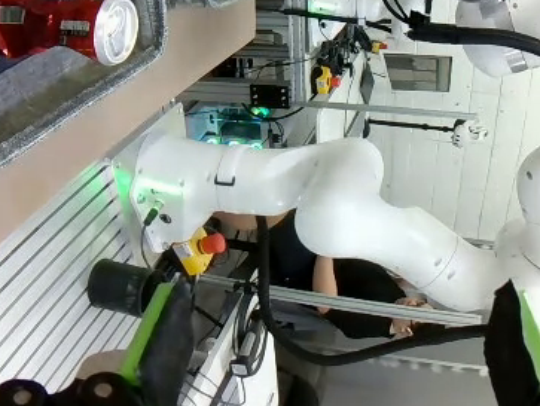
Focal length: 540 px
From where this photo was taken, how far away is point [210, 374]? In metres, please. 1.044 m
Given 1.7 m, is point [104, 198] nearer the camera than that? yes
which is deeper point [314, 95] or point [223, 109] point [223, 109]
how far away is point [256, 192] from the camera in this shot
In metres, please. 0.849 m
